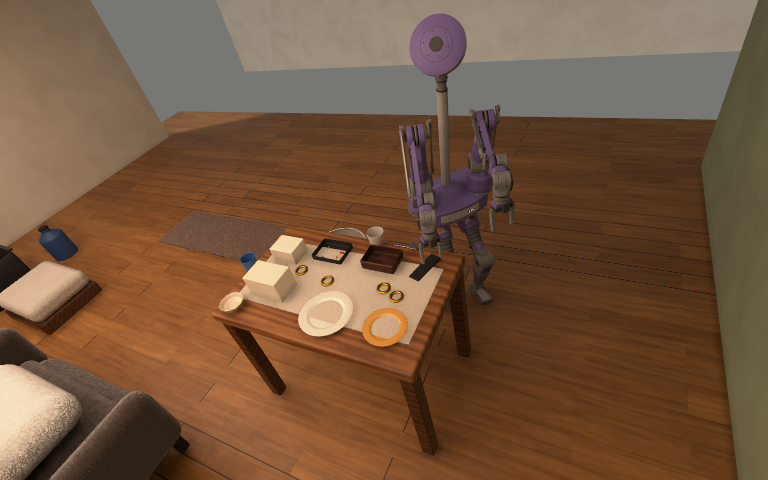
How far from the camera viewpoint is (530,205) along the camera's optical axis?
343.5cm

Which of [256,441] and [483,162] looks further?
[256,441]

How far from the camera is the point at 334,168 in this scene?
178.28 inches

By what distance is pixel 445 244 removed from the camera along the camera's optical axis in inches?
96.36

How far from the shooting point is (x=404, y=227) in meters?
3.541

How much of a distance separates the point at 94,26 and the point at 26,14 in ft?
2.304

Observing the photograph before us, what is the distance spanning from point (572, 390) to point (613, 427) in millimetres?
246

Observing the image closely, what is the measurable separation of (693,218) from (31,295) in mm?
5131

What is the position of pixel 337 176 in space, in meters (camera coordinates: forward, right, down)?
(4.389, -0.490, -0.670)

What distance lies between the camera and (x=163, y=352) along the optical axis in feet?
9.893

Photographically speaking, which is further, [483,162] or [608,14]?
[608,14]

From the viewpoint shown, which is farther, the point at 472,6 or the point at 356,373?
the point at 472,6

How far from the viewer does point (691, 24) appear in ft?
15.553

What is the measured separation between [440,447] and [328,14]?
6.437 m

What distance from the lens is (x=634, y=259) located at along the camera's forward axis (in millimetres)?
2810

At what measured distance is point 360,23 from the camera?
6.384 m

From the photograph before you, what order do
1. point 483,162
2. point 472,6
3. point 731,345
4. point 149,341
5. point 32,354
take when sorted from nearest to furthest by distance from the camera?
1. point 483,162
2. point 731,345
3. point 32,354
4. point 149,341
5. point 472,6

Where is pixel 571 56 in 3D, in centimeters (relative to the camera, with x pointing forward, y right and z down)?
(547.0, 246.4, -241.1)

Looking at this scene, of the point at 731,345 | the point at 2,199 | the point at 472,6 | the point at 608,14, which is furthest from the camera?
the point at 472,6

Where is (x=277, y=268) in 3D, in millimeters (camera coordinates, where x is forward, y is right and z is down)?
(2023, -518, 139)

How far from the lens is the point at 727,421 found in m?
1.983

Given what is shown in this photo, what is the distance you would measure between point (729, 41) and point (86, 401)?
22.139ft

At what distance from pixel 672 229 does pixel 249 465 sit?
123.57 inches
